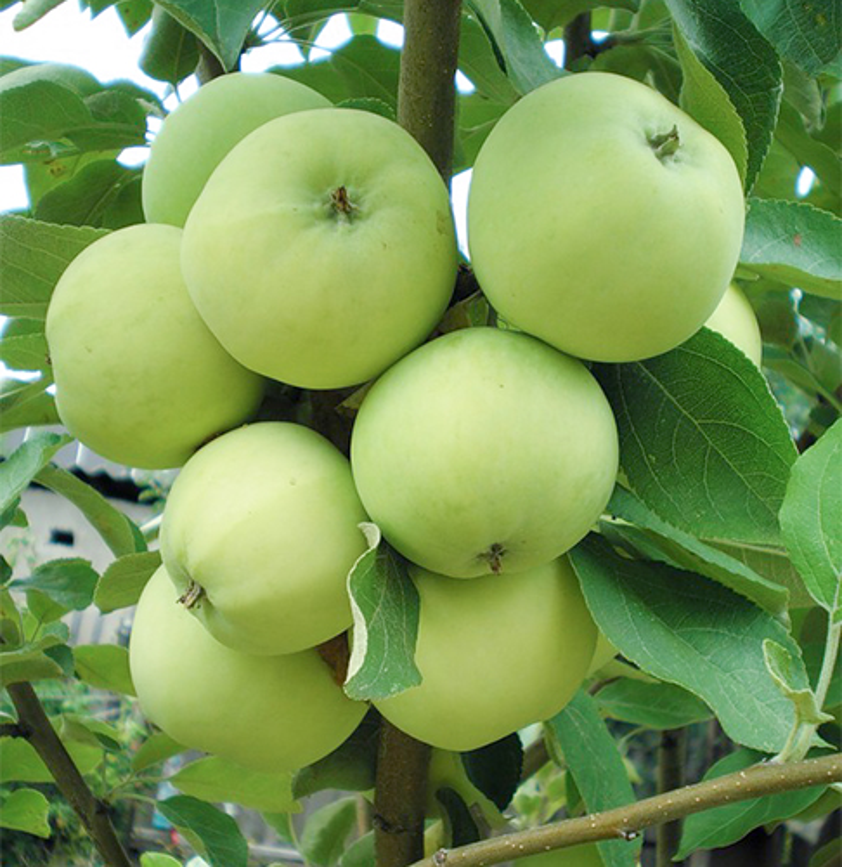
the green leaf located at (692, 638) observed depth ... 48.8 cm
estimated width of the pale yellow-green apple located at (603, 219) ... 7.2 cm
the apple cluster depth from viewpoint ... 44.2 cm
